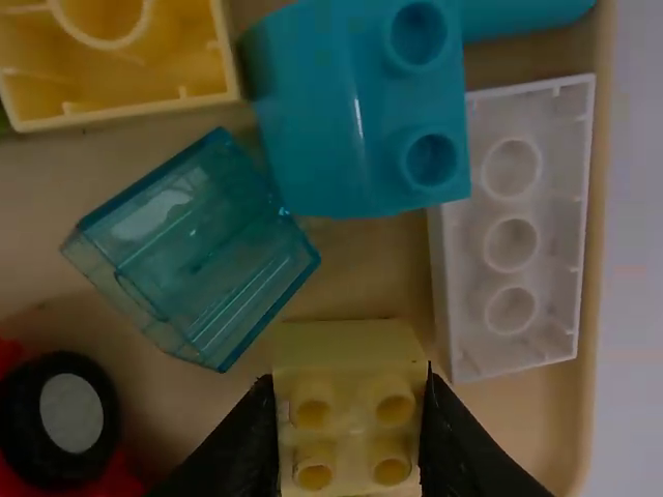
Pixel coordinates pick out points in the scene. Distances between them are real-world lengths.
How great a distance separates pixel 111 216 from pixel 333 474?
0.068 meters

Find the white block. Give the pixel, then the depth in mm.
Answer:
[470,280], 89 mm

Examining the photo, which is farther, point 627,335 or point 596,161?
point 627,335

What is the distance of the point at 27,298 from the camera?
89 mm

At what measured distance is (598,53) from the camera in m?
0.080

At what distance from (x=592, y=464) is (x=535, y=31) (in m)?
0.133

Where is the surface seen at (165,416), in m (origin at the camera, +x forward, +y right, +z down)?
(0.103, -0.045, 0.042)

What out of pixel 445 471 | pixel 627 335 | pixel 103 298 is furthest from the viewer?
pixel 627 335

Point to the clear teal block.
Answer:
(202, 258)

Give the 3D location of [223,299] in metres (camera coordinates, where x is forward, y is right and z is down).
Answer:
(0.070, -0.020, 0.008)

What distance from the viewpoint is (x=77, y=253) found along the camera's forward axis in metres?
0.077

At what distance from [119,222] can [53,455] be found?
5.0cm

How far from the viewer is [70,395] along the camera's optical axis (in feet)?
0.279

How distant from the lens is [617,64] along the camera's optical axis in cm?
9.1

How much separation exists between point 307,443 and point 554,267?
67 millimetres

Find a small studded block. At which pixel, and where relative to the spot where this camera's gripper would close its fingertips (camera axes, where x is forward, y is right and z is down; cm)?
[348,349], offset (-0.8, 0.1, -1.4)

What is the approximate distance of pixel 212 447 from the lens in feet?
0.202

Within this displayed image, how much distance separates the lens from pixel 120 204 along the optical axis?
0.200 ft

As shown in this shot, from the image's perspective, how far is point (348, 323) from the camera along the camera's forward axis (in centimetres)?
9.9

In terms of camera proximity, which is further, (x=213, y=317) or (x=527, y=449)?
(x=527, y=449)
